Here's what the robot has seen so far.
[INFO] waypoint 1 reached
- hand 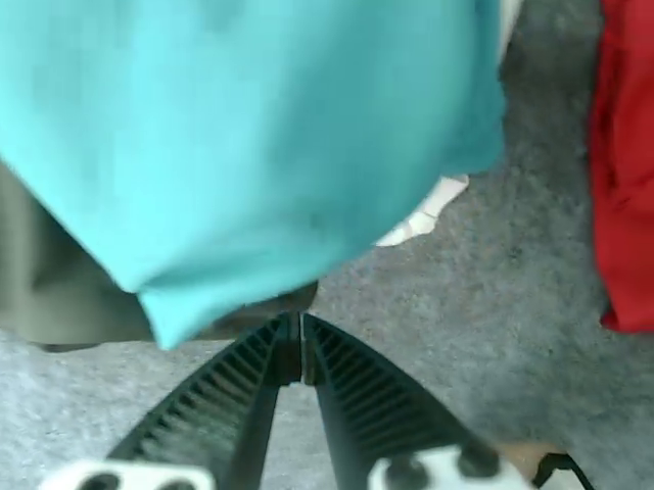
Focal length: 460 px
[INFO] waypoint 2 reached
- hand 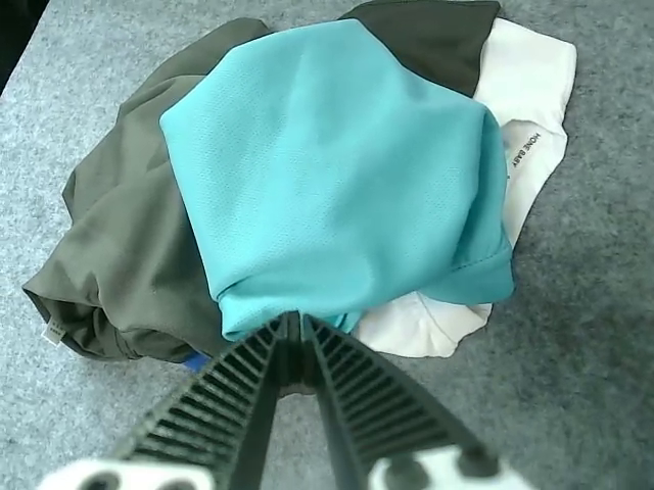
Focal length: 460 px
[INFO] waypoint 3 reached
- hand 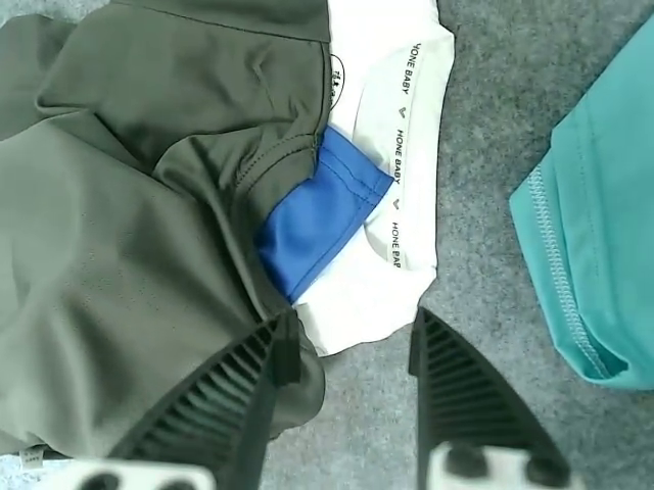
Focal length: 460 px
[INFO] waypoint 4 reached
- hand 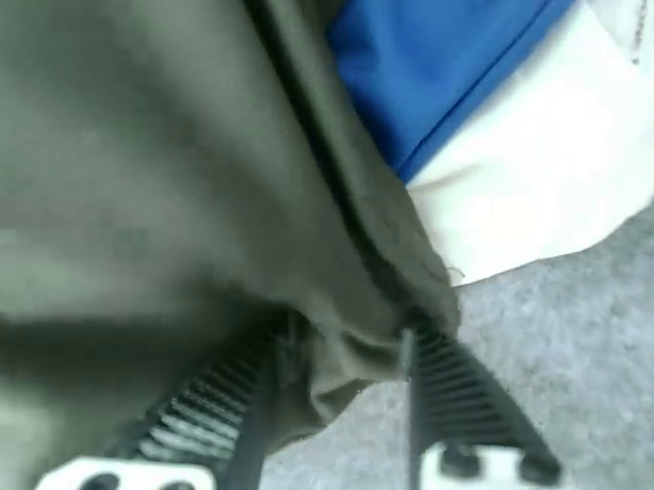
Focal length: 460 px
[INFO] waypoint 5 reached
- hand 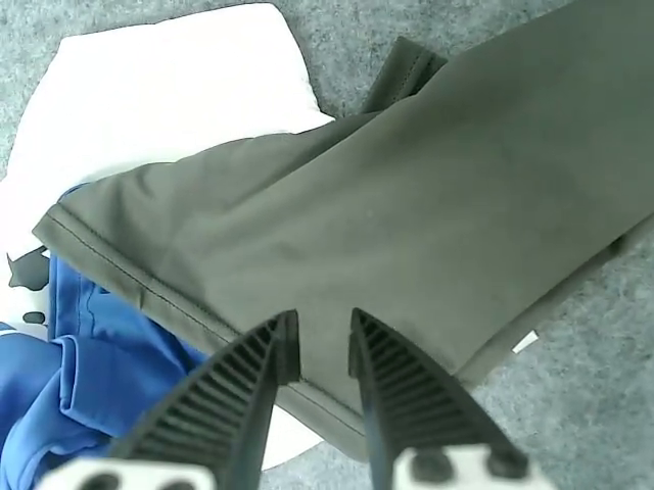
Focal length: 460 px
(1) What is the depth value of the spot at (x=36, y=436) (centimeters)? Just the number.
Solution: 18.0
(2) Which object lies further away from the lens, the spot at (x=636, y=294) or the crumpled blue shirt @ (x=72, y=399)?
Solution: spot at (x=636, y=294)
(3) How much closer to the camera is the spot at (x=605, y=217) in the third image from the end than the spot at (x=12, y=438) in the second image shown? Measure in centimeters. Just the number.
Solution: 7.3
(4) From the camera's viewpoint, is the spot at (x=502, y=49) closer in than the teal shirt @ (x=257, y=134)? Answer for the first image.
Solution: no
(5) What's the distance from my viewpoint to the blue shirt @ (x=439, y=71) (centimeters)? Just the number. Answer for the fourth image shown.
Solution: 10.3
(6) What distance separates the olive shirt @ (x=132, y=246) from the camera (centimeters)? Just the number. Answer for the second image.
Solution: 23.4
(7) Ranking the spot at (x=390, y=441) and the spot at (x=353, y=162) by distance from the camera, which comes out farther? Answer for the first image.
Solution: spot at (x=353, y=162)
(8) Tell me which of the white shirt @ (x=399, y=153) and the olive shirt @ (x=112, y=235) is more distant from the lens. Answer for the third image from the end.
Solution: white shirt
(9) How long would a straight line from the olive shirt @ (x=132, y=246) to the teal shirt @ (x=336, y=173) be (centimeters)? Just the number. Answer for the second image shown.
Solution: 11.3
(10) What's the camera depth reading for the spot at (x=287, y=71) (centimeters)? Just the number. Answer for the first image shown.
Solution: 11.8
